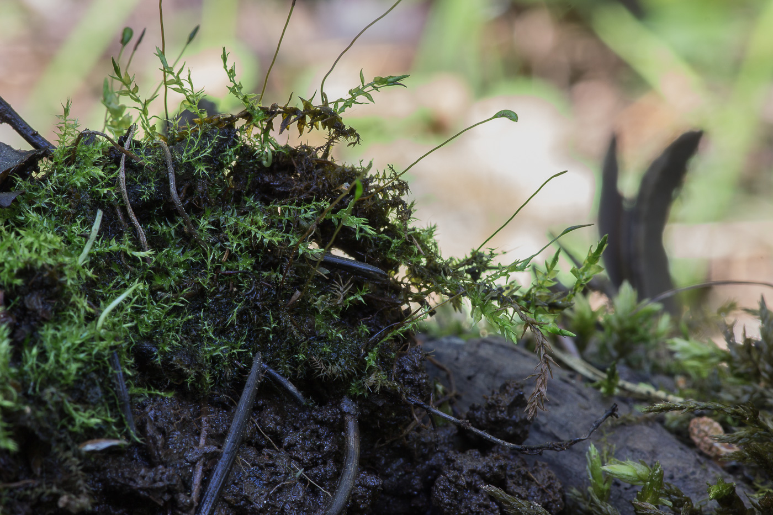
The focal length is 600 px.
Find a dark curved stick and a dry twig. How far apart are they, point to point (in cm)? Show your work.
Dark curved stick: pixel (514, 446), depth ≈ 7.0 cm
Dry twig: pixel (127, 195), depth ≈ 7.1 cm
Gap in the image plane ≈ 5.5 cm
Depth gap = 7.1 − 7.0 = 0.1 cm
Distance = √(gap in the image plane² + depth gap²) = √(5.5² + 0.1²) = 5.5 cm
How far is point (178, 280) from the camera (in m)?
0.070
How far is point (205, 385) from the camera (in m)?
0.068
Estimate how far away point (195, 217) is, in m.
0.073
